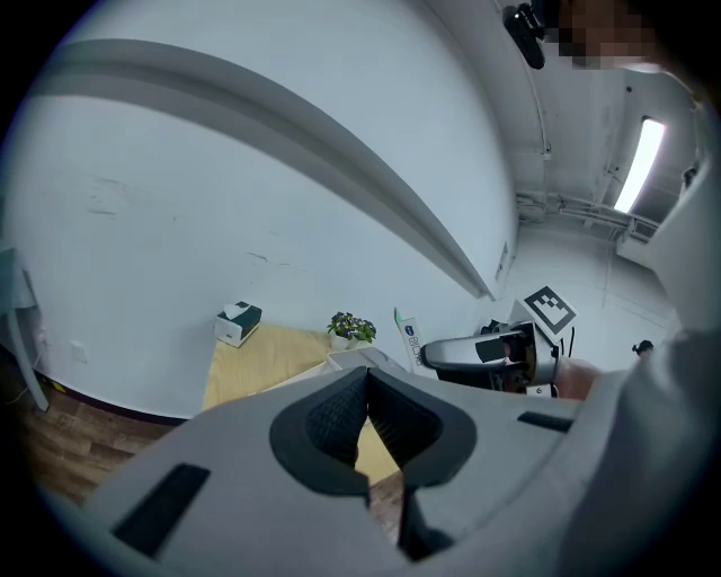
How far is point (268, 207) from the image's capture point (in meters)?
0.52

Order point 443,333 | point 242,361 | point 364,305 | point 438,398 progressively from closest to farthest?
point 438,398 < point 242,361 < point 364,305 < point 443,333

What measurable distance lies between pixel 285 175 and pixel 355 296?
0.62 meters

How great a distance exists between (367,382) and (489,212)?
6.117ft

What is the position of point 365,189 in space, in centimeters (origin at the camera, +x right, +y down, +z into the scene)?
(1.4, -43.6, 70.7)

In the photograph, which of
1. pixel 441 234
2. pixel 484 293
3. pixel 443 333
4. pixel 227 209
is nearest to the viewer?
pixel 227 209

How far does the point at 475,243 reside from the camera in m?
1.26

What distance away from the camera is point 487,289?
1962mm

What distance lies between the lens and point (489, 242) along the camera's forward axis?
4.893 ft

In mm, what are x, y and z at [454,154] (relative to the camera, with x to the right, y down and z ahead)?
(544, -779, 785)

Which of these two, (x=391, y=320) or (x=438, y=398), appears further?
(x=391, y=320)

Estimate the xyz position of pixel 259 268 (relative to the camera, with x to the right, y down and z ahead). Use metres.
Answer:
(-0.373, -0.064, 0.561)

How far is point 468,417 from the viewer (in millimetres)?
49

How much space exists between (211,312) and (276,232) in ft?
1.24

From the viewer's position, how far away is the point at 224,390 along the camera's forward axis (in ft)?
0.87

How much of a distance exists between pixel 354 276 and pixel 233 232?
21.16 inches

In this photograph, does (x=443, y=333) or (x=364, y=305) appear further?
(x=443, y=333)

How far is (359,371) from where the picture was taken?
3.89 inches

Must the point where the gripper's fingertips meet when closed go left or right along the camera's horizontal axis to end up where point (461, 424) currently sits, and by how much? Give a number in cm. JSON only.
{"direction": "right", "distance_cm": 2.8}

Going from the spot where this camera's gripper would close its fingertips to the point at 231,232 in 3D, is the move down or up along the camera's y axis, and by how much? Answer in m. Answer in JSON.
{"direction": "up", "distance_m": 0.232}

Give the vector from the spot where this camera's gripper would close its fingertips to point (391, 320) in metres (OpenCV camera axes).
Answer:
(0.184, 0.174, 0.996)

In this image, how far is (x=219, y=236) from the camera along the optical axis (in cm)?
44.8

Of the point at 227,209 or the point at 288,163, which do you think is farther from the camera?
the point at 288,163

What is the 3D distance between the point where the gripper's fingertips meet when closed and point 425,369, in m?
0.06

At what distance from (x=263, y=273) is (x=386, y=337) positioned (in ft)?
2.87

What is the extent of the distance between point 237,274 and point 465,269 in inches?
71.82

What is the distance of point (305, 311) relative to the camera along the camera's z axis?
2.369 feet
